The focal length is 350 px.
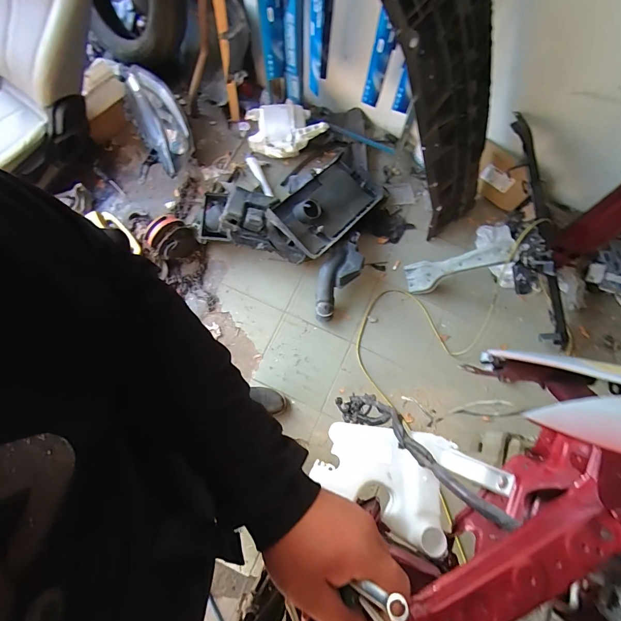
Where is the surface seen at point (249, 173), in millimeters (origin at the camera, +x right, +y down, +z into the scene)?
(-278, -625, 1604)

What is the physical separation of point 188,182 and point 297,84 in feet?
2.018

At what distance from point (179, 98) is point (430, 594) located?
1971 mm

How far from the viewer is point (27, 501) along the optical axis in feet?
0.568

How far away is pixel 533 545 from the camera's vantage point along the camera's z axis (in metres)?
0.337

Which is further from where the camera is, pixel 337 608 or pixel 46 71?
pixel 46 71

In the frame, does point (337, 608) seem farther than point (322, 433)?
No

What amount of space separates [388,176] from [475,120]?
454 millimetres

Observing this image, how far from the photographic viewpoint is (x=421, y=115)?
3.309 feet

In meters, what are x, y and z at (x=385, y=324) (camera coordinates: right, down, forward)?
(0.313, 0.057, 1.459)

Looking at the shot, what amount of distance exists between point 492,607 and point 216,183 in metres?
1.561

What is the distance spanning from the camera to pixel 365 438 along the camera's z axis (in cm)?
61.5

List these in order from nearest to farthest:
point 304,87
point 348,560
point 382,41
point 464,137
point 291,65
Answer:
point 348,560 < point 382,41 < point 464,137 < point 291,65 < point 304,87

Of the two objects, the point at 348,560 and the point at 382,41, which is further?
the point at 382,41

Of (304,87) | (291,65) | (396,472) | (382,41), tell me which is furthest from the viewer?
(304,87)

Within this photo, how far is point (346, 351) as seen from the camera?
55.96 inches

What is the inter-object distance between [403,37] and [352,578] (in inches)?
40.12

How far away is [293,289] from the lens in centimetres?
147.7

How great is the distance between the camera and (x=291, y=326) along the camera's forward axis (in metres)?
1.437

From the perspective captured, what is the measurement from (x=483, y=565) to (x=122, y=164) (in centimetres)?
179.9

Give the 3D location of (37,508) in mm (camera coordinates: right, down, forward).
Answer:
(-138, 100, 177)

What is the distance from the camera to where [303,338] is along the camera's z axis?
142.7cm

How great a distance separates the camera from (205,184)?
1.541 m
